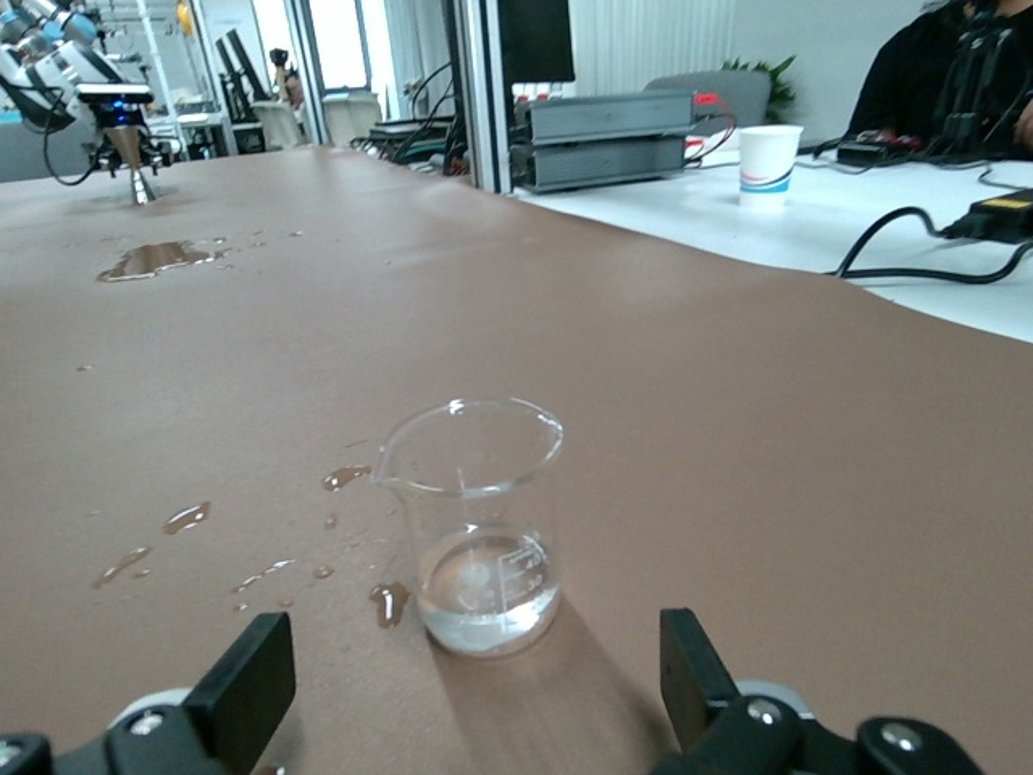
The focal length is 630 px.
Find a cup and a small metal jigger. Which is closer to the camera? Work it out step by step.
Cup: pixel (769, 149), depth ≈ 69.2 cm
Small metal jigger: pixel (123, 138), depth ≈ 98.6 cm
Compare the depths: 69.2 < 98.6
Closer to the camera: cup
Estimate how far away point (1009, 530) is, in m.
0.213
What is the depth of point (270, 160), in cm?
152.5
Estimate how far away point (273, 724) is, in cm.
13.6
